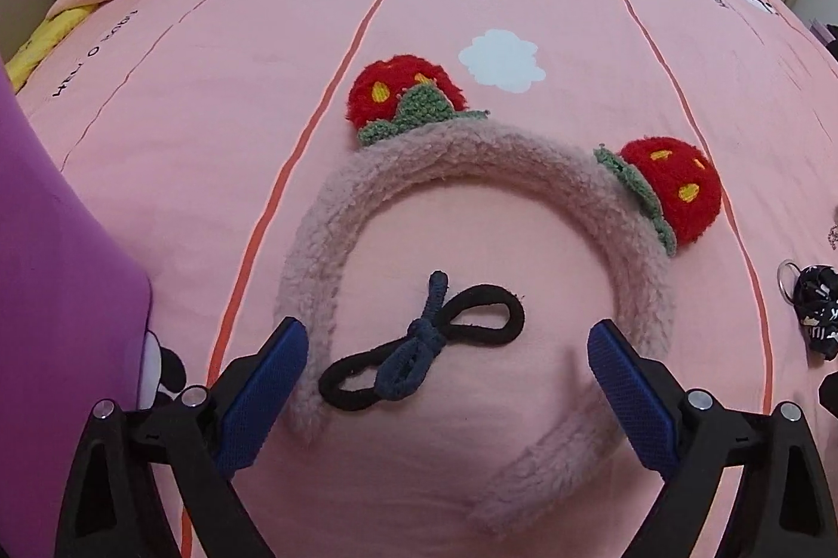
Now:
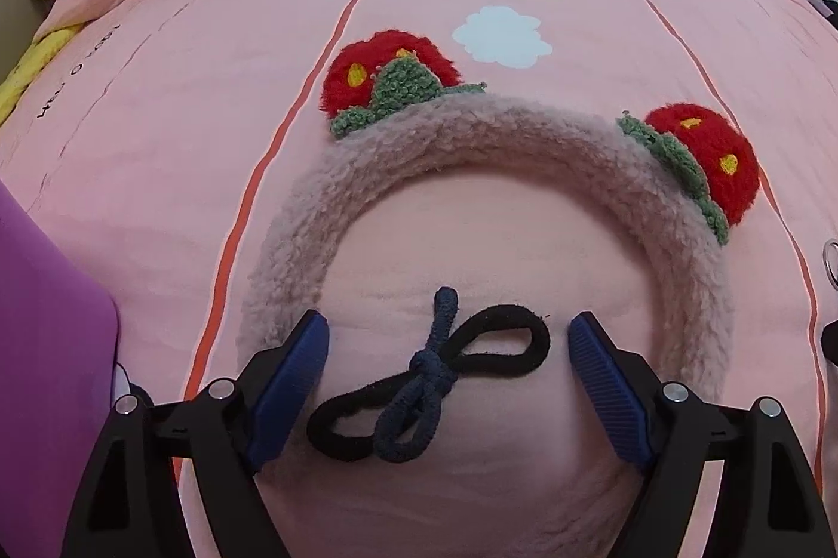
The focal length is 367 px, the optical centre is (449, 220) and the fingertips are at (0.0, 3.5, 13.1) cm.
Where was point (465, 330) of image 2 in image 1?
[453, 304]
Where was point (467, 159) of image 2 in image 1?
[467, 172]
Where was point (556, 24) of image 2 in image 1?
[552, 49]
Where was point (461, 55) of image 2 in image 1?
[465, 77]
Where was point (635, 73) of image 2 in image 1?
[619, 102]
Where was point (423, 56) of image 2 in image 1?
[439, 83]
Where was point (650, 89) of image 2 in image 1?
[631, 118]
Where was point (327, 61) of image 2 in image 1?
[346, 73]
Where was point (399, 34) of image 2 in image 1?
[417, 60]
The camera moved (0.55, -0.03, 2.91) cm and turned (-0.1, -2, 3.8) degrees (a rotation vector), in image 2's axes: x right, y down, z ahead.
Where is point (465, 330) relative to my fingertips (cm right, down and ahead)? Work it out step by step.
Same point in image 1: (453, 304)
Lens distortion: small
With the camera's turn undone = (453, 304) rotated by (0.1, 2, -3.8) degrees = (471, 303)
Parallax in y = 303 - 330 = -27 px
Pixels from centre = 303 - 220 = 83 px
Depth = (focal length * move down - pixels from centre * move ahead) / parallax = (367 * (-0.03) - 83 * 2.91) / (-27) = (-11.01 - 241.53) / (-27) = -252.54 / (-27) = 9.4 cm
Right of the camera = (x - centre x) * depth / focal length = (465 - 449) * 9.4 / 367 = 0.4 cm
Down from the camera = (y - centre y) * depth / focal length = (330 - 220) * 9.4 / 367 = 2.8 cm
From the fingertips = (right, down, depth) - fingertips = (0.4, 2.8, 9.4) - (0.0, 3.5, 13.1) = (0.4, -0.7, -3.7) cm
Would the fingertips close on that exact spot? maybe
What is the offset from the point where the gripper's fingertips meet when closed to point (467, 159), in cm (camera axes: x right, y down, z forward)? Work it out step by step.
Same point in image 1: (467, 172)
Lens distortion: too large to triangulate
Depth ~ 13.6 cm
Right of the camera = (x - centre x) * depth / focal length = (467 - 449) * 13.6 / 367 = 0.7 cm
Down from the camera = (y - centre y) * depth / focal length = (159 - 220) * 13.6 / 367 = -2.3 cm
From the fingertips = (right, down, depth) - fingertips = (0.7, -2.3, 13.6) - (0.0, 3.5, 13.1) = (0.7, -5.8, 0.5) cm
Would the fingertips close on that exact spot? no
